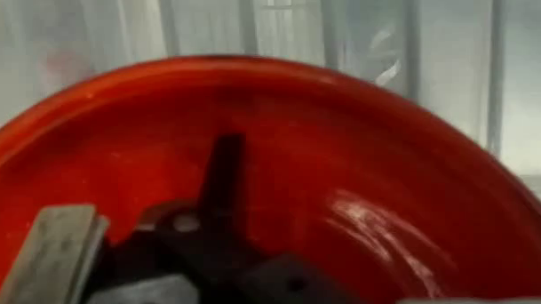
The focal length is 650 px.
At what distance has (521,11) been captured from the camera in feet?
0.49

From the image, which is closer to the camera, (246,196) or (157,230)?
(157,230)

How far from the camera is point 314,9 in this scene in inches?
6.13

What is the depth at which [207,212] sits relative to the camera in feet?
0.40

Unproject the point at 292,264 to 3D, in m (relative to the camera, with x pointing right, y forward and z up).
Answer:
(0.003, 0.099, -0.017)

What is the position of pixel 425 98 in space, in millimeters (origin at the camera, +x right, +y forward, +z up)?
(39, 163, 14)

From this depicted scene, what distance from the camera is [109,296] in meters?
0.11

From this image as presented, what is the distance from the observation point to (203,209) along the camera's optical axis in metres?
0.12

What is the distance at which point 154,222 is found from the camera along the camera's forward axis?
0.12 meters

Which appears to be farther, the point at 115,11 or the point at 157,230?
the point at 115,11

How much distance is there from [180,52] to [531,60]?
0.287ft

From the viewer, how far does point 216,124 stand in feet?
0.48

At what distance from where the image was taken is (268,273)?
0.10m

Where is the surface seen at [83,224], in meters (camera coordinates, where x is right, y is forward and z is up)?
(-0.032, 0.115, -0.012)

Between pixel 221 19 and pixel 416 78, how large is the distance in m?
0.05

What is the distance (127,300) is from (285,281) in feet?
0.11

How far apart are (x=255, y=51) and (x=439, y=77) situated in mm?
47

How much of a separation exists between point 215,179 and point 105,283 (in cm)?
3.2

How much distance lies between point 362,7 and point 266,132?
3.9cm

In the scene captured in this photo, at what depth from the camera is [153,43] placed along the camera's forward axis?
0.548ft
